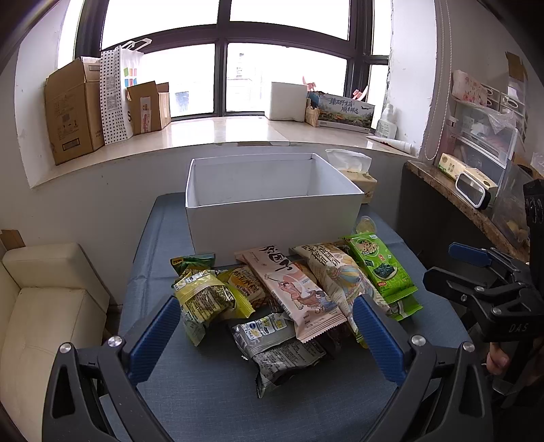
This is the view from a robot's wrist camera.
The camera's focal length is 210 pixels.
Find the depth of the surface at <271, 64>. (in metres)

0.794m.

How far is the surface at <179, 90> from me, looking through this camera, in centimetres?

78.0cm.

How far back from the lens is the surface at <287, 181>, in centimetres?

49.9cm.

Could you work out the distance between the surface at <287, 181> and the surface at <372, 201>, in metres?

0.413m.

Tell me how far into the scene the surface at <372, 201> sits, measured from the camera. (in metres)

0.719m.

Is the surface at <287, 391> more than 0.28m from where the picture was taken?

No.

